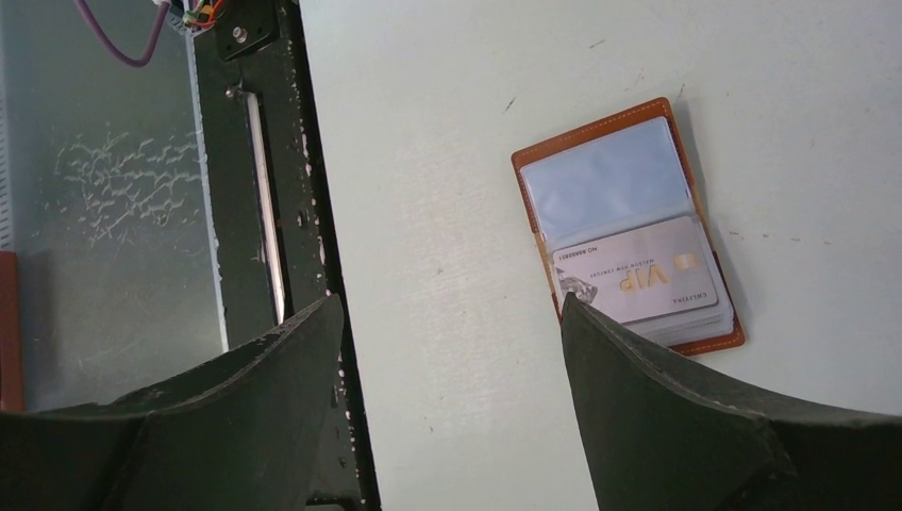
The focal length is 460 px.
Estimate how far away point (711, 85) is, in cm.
28.8
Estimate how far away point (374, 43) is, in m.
0.389
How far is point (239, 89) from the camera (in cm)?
43.6
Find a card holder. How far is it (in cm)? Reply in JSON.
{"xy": [605, 181], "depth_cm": 29.2}
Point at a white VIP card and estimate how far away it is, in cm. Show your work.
Pixel: (637, 274)
Edges: (622, 233), (645, 319)
Size in the image = √((645 - 622)² + (319 - 233)²) = 89 px
Physical size ≈ 5.4 cm
Depth = focal length × physical size / size in the image = 460 × 5.4 / 89 = 27.9 cm
